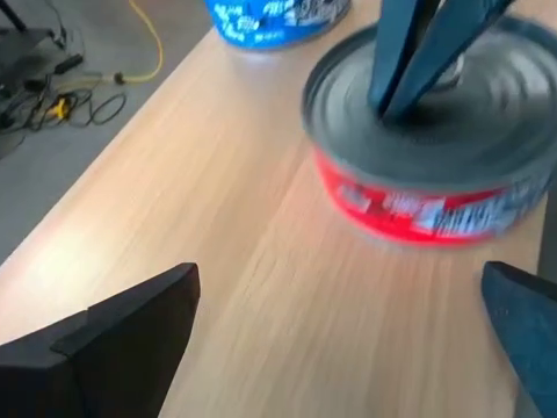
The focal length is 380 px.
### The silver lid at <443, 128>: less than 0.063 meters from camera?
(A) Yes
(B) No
B

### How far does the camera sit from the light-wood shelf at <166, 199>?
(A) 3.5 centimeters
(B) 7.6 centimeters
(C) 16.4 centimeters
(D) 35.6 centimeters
C

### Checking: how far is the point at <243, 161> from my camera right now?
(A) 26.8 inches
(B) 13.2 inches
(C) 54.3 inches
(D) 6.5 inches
D

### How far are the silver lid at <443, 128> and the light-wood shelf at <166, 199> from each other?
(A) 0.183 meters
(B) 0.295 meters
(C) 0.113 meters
C

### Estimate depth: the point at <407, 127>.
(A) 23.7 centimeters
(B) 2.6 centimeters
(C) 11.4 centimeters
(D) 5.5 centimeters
C

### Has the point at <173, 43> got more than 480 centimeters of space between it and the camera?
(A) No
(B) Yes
A

